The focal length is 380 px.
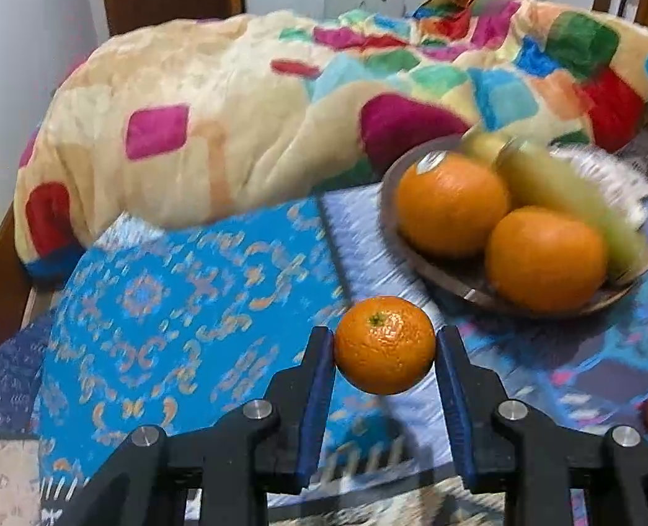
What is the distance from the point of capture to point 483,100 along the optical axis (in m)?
0.497

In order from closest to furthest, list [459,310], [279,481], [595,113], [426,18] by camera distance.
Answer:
1. [279,481]
2. [459,310]
3. [595,113]
4. [426,18]

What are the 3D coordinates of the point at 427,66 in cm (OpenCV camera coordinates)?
(16.0, -32.0, 54.4)

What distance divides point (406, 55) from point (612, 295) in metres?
0.580

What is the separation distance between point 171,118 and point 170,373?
1.235 feet

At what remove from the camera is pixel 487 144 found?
261 mm

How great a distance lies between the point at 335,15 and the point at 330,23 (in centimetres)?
72.7

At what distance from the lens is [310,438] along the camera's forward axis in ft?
0.253

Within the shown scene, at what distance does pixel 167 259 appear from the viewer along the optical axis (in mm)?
250

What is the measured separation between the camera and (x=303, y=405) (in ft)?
0.275

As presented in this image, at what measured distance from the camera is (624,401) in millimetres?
144

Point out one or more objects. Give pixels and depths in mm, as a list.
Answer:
- small mandarin (384, 344): 110 mm
- plate (448, 276): 198 mm
- colourful blanket (323, 89): 461 mm

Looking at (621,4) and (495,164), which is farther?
(621,4)

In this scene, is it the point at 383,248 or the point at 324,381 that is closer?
the point at 324,381

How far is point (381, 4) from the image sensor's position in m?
1.367

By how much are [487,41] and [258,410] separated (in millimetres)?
926

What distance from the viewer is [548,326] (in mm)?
186

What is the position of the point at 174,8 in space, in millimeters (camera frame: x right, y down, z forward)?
(-1051, -1600, 1933)
